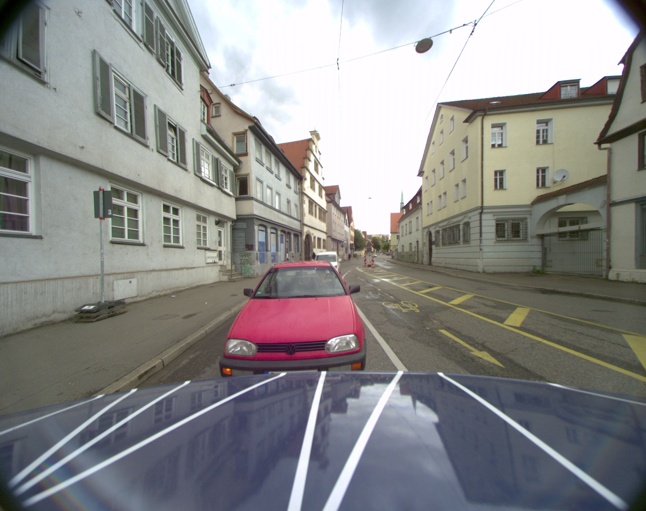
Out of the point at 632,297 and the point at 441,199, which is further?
the point at 441,199

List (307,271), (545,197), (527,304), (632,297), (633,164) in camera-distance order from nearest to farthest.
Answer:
1. (307,271)
2. (527,304)
3. (632,297)
4. (633,164)
5. (545,197)

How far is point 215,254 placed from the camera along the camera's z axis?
38.3ft

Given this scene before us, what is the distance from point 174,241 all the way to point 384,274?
1351 centimetres

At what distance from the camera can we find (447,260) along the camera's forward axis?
20666mm

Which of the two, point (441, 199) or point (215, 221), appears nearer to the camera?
point (215, 221)

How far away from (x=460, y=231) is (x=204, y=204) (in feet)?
62.5

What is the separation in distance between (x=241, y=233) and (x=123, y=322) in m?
9.46

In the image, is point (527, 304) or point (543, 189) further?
point (543, 189)

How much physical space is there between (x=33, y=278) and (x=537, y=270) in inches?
867

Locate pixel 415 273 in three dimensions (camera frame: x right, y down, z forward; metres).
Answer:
(7.37, 1.23, 18.27)

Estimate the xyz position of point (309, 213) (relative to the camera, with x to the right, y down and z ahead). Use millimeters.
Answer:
(-1732, -5044, 25920)

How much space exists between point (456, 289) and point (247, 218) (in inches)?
475

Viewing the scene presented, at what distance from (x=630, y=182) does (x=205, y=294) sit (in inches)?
733

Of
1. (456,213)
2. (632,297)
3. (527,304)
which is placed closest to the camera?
(527,304)

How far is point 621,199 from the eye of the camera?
33.2ft

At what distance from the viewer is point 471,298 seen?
809 centimetres

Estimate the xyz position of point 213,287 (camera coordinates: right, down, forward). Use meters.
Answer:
(-5.23, 1.40, 10.75)

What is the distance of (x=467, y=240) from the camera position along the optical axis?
17.1 meters

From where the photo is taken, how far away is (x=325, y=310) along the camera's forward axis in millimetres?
3166

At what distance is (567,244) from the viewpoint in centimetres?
1490

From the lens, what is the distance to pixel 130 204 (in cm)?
703

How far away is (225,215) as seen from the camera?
40.7ft
